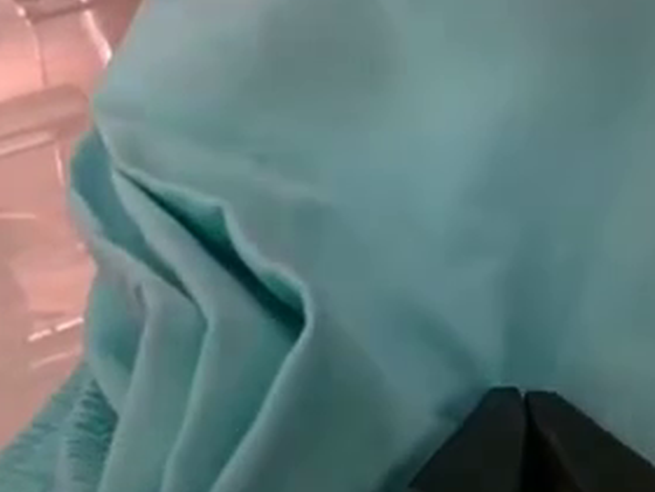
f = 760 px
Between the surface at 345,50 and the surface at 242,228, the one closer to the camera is the surface at 242,228.
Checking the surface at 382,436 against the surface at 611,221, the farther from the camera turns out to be the surface at 611,221.
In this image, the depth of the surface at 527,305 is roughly 12.2 cm.
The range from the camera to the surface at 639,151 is 13.6 cm.
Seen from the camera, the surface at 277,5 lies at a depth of 15.4 cm.
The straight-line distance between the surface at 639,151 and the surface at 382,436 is 7.4 cm.
